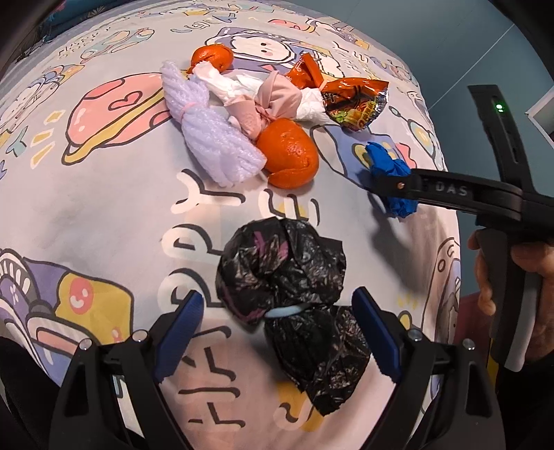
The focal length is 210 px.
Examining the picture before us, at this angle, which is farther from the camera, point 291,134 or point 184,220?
point 291,134

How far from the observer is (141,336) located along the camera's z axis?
6.5cm

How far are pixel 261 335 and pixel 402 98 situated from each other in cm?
56.6

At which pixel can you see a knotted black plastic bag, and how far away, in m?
(287, 294), 0.102 m

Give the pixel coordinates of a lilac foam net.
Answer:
[207,127]

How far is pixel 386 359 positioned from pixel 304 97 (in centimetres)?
24.8

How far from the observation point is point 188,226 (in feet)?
0.428

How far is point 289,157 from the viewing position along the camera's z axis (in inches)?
5.87

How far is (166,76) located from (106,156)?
89mm

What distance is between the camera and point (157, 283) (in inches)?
4.32

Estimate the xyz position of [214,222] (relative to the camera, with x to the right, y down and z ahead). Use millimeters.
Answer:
(-42, -8, 138)

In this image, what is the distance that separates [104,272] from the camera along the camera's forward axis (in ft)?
0.329

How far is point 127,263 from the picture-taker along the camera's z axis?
0.108m

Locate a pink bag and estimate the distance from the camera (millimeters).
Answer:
(270,103), 153 millimeters

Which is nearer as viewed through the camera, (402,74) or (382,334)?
(382,334)

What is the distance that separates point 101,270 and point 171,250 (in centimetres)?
5.2

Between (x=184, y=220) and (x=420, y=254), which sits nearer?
(x=184, y=220)

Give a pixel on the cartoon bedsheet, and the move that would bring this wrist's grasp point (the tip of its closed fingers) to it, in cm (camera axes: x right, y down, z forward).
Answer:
[103, 215], offset (-12.2, -4.9, -1.8)

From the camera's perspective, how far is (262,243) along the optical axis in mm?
100

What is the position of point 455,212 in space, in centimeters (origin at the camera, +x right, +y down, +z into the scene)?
(31.9, -4.1, 28.1)

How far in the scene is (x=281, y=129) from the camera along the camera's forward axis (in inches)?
6.05
